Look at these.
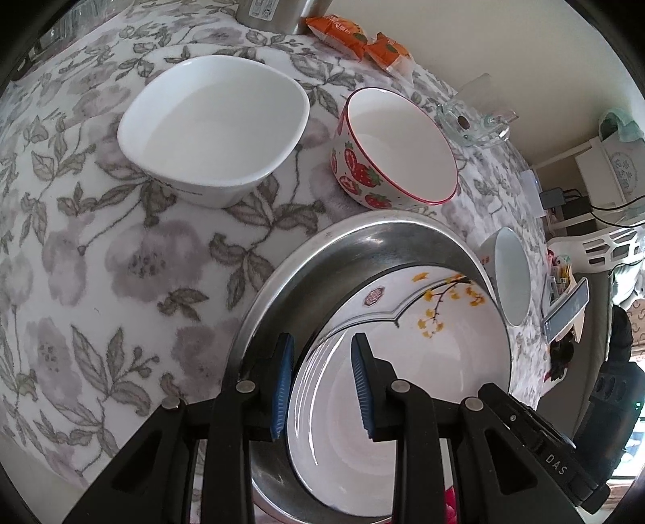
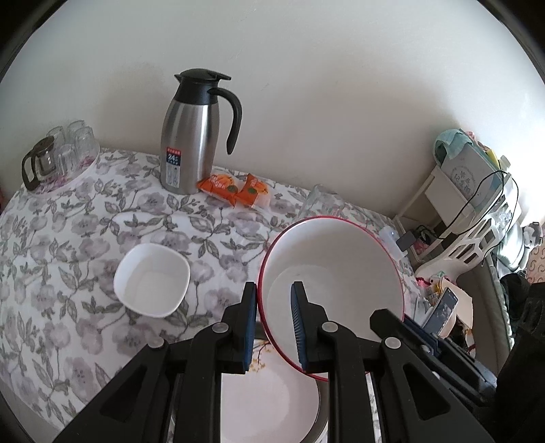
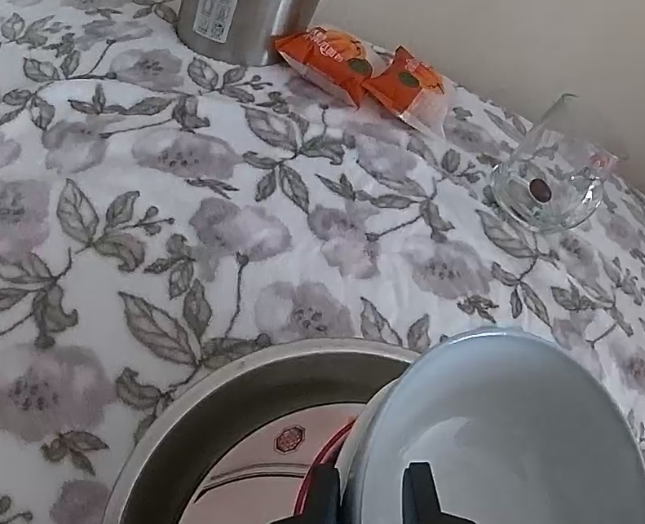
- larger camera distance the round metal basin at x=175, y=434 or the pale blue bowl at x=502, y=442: The round metal basin.
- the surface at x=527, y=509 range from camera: 5.8 inches.
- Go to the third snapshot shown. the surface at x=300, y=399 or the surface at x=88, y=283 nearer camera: The surface at x=300, y=399.
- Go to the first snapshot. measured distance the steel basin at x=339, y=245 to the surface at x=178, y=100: 6.3 inches.
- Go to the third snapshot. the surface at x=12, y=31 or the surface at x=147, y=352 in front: The surface at x=147, y=352.
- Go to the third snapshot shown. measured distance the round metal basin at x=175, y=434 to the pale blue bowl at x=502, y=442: 4.9 inches.
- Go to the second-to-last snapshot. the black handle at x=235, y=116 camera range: 13.4 inches.
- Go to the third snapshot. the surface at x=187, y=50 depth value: 16.9 inches.
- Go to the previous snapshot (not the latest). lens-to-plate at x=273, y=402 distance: 9.3 inches.
